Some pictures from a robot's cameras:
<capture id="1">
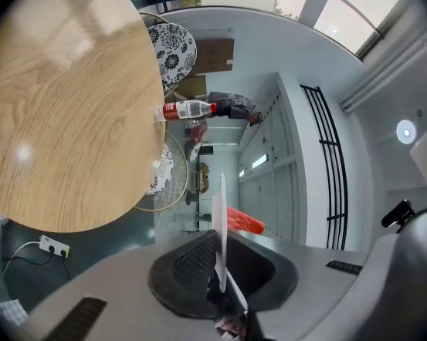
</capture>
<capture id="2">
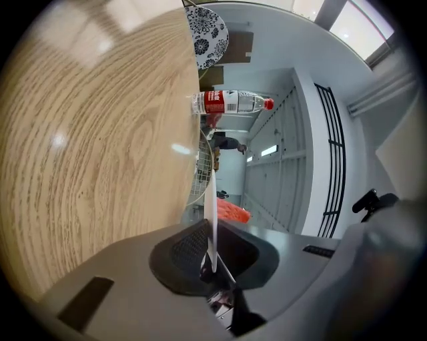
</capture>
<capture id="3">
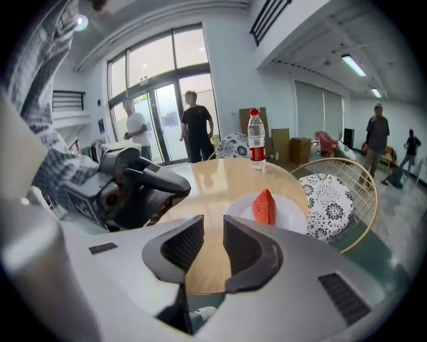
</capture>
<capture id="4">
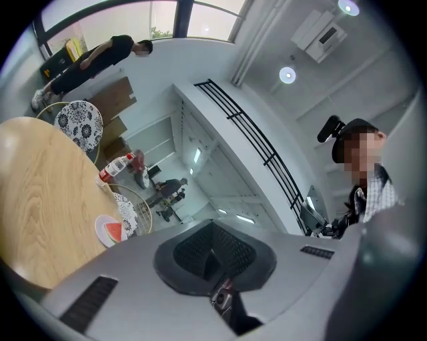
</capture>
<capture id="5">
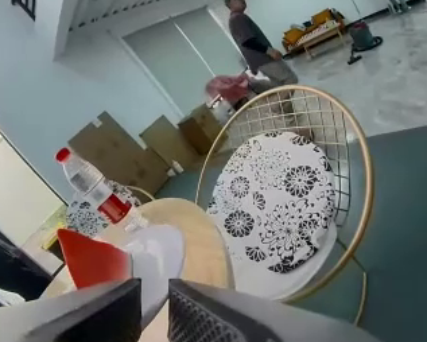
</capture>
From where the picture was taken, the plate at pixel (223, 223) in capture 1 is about ten centimetres away.
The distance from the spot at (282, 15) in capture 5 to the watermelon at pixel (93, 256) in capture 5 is five hundred sixty-eight centimetres.
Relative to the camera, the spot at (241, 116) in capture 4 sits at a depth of two hundred forty-three centimetres.
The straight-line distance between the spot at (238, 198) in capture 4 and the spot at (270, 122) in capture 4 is two hundred fifty-eight centimetres.
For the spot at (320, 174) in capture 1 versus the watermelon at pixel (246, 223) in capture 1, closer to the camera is the watermelon at pixel (246, 223) in capture 1.
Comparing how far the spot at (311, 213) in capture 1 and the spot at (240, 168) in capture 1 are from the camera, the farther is the spot at (240, 168) in capture 1.
